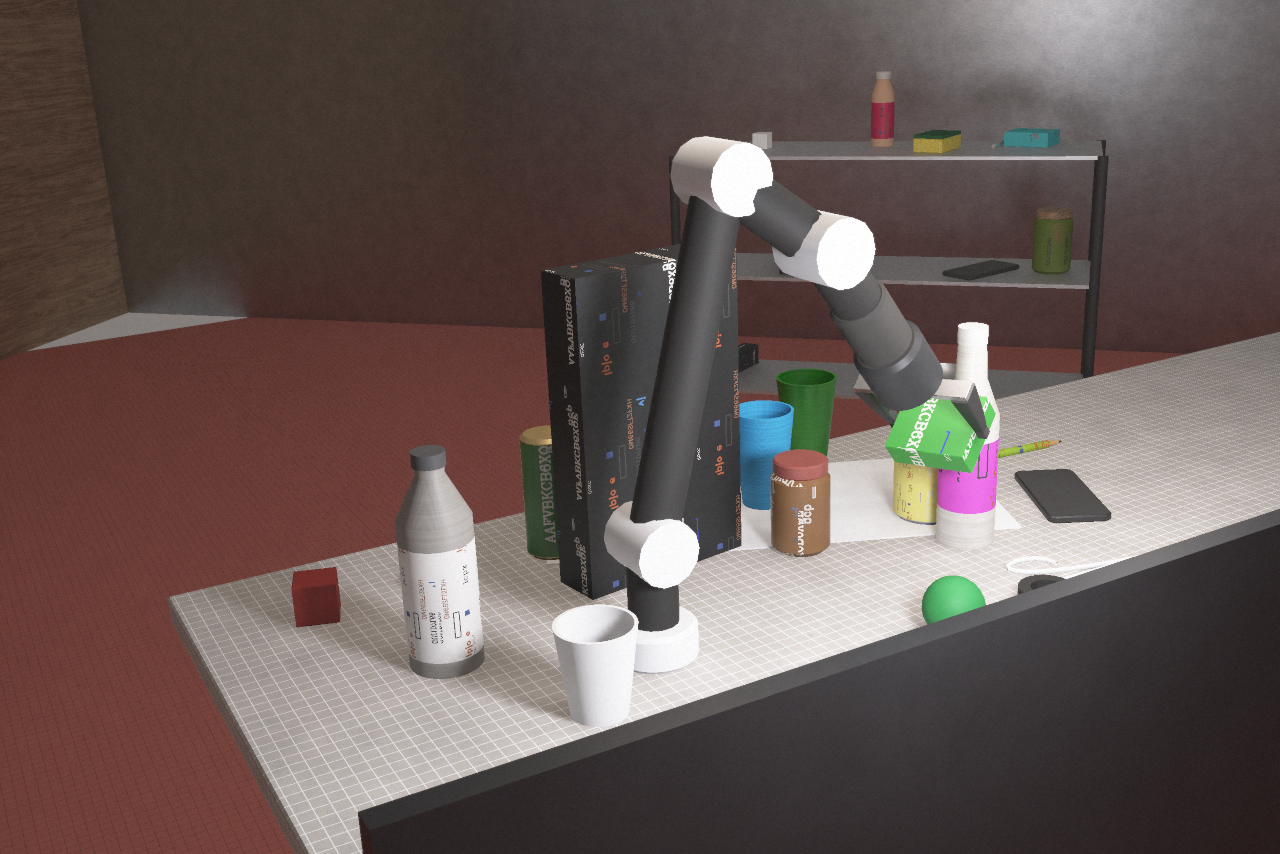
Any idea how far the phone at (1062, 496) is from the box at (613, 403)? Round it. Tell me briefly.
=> Around 0.6 m.
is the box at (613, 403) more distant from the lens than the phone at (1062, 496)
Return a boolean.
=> false
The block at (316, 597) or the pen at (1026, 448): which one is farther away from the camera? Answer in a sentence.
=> The pen lies farther out.
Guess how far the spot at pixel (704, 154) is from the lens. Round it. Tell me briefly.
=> 1.1 m.
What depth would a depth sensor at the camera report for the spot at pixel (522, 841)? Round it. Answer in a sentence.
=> The depth is 0.8 m.
